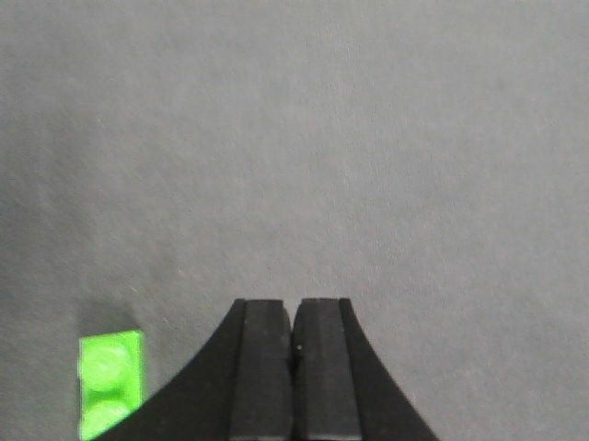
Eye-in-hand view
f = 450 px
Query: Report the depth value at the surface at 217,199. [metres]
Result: Looks like 0.321 m.
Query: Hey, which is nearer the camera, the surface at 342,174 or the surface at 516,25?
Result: Pretty sure it's the surface at 342,174.
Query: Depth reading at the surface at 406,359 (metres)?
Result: The camera is 0.318 m from the surface at 406,359.
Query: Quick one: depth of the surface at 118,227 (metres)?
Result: About 0.307 m from the camera.
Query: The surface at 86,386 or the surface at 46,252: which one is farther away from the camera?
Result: The surface at 46,252 is further.
